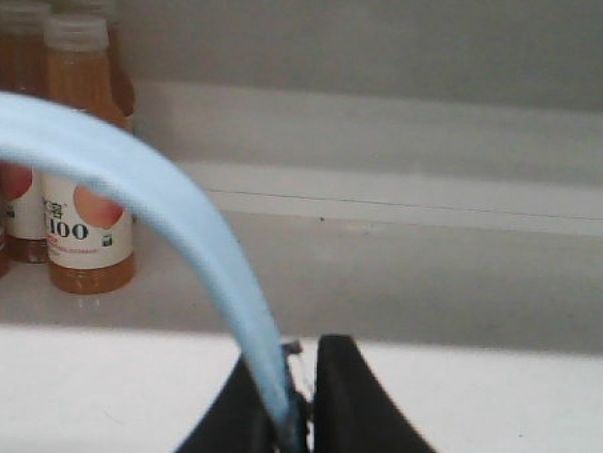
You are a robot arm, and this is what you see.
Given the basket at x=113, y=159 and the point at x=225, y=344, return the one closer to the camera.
The basket at x=113, y=159.
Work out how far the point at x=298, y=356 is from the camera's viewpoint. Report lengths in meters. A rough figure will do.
0.45 meters.
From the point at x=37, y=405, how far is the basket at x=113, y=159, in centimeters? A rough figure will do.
35 centimeters.
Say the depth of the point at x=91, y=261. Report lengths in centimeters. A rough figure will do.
50 centimeters.
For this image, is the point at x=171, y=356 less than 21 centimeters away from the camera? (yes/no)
No.
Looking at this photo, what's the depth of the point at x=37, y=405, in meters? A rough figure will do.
0.40 meters.
